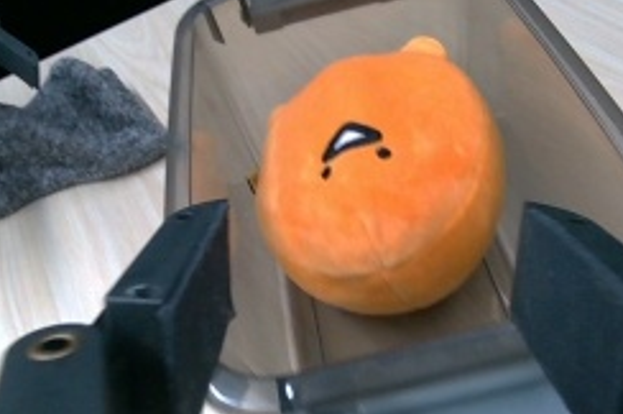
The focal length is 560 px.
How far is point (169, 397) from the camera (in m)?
0.072
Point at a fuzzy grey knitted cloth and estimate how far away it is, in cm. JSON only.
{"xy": [82, 136], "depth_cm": 39.7}
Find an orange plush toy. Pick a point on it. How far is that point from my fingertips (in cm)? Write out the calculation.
Where the fingertips would meet: at (362, 231), depth ≈ 11.2 cm
Orange plush toy: at (381, 169), depth ≈ 22.8 cm
Ahead = object depth - fingertip depth = 22.8 - 11.2 = 11.6 cm
Right of the fingertips ≈ 1.7 cm
Down from the fingertips ≈ -1.9 cm
Total distance = sqrt(ahead^2 + right^2 + down^2) = sqrt(11.6^2 + 1.7^2 + (-1.9)^2) = 11.9 cm
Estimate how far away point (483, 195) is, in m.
0.233
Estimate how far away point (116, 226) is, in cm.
38.4
